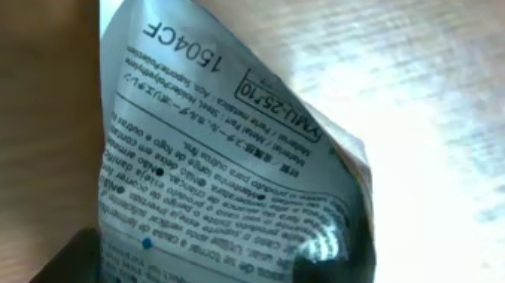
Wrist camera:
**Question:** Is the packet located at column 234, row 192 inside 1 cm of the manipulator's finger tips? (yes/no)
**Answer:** no

